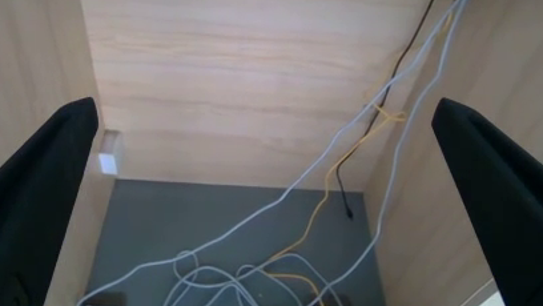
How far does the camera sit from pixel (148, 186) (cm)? Pixel (148, 186) sits about 125.2 cm away.
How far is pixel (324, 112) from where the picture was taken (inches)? I'd say 43.5 in.
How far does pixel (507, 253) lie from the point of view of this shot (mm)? Its depth is about 98 mm.
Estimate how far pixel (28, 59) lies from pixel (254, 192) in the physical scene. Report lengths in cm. They're about 75.6 cm apart.
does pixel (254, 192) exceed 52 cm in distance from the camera yes
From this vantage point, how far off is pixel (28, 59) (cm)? 64.9 cm from the camera.
